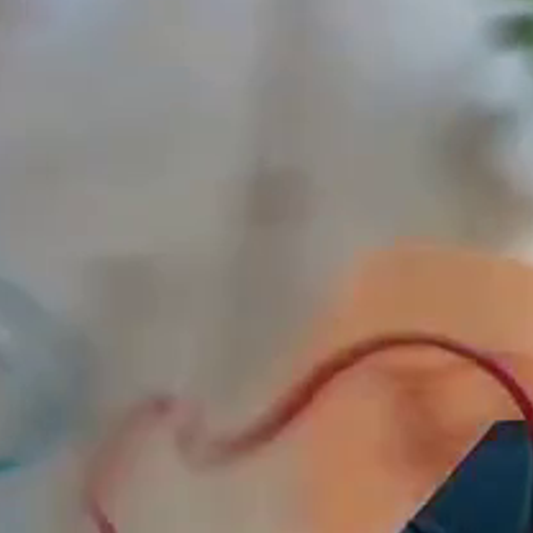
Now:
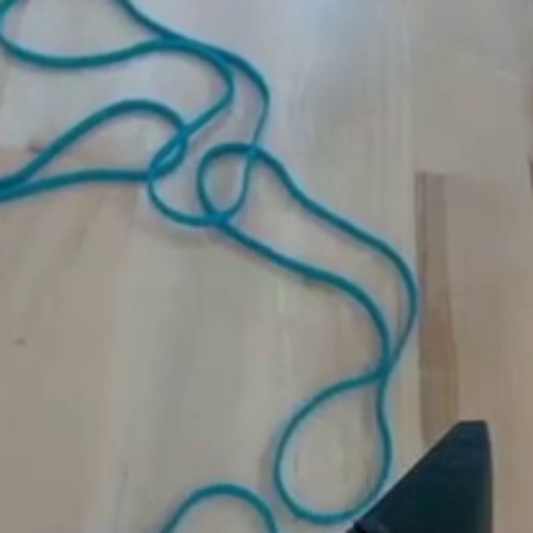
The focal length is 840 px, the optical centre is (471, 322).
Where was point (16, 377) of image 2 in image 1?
out of view
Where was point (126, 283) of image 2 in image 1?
out of view
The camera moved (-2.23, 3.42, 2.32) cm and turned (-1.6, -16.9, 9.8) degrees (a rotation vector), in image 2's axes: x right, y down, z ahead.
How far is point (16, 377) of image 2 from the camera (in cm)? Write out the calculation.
Same point in image 1: out of view, so can't triangulate
Depth ≈ 21.9 cm
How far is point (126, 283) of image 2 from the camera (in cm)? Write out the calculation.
Same point in image 1: out of view, so can't triangulate
Depth ≈ 24.0 cm
